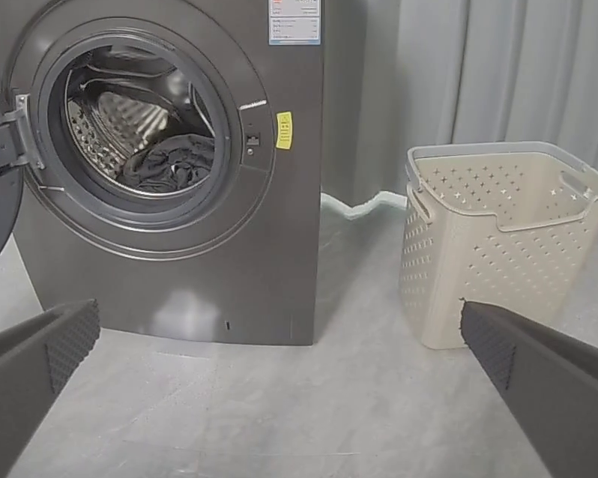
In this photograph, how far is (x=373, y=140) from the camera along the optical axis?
43.59 inches

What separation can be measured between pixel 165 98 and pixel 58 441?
700mm

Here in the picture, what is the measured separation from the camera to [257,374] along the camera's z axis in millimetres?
769

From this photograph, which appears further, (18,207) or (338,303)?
(338,303)

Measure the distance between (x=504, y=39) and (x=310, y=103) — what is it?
0.807 m

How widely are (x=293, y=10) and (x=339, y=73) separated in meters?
0.608

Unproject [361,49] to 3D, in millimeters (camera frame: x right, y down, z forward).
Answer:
(175, -494, 943)

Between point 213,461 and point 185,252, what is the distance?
1.160 feet

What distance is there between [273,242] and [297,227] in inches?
1.97

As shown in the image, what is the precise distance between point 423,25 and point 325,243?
66.5 cm

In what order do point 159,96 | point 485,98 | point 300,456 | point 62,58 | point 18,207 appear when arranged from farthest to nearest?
point 485,98
point 159,96
point 300,456
point 18,207
point 62,58

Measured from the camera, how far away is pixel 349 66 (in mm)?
978

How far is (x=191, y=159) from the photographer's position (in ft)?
2.266

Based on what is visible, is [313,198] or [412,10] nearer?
[313,198]

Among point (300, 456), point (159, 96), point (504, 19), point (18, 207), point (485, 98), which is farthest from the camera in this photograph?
point (485, 98)

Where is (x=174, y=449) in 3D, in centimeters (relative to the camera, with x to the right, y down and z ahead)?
(-19.9, 36.6, 63.9)

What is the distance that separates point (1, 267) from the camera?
0.930 metres

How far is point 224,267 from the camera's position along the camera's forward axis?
67.9 centimetres

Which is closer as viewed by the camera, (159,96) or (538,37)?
(159,96)

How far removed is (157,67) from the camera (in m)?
0.722

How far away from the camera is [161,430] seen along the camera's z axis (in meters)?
0.664

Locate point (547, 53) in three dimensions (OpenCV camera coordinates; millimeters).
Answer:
(760, -497, 961)

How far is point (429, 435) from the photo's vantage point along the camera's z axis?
666 millimetres
